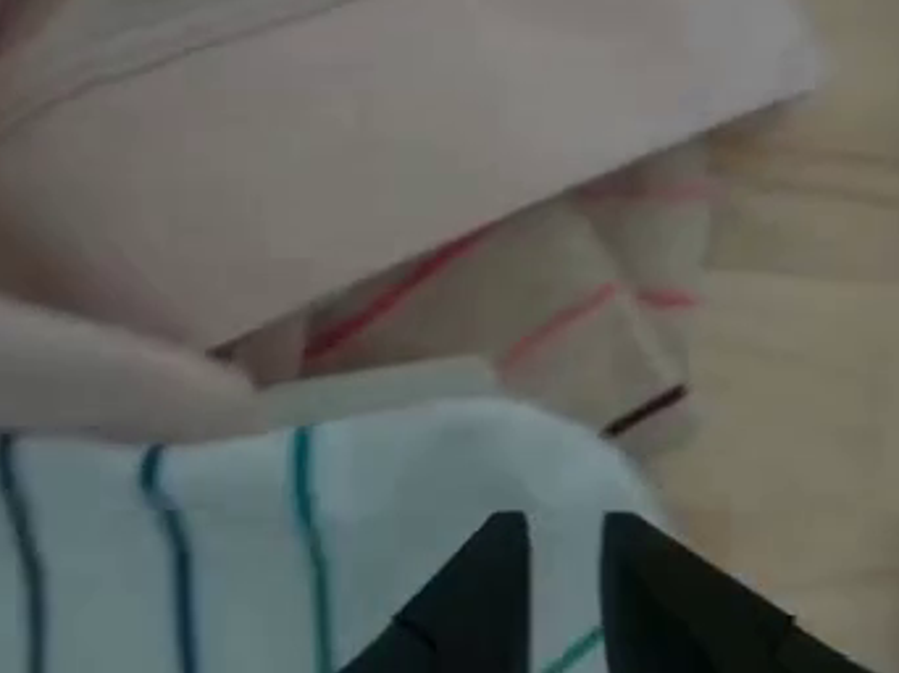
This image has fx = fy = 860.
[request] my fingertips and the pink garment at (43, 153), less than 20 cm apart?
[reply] yes
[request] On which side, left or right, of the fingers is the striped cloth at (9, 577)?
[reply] left
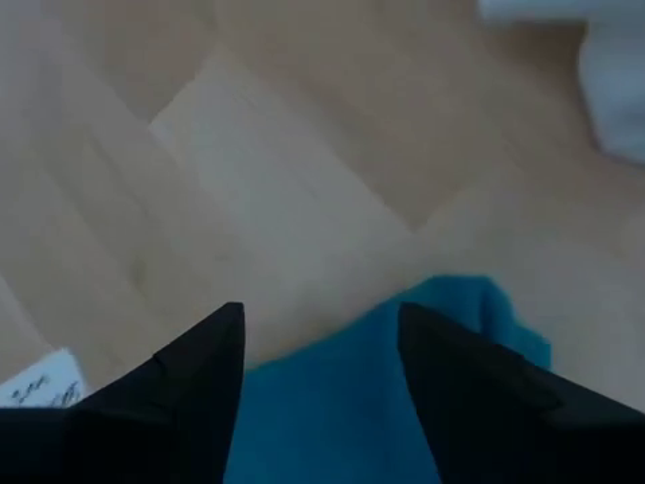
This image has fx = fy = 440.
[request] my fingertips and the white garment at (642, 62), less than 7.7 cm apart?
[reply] no
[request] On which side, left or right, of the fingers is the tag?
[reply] left
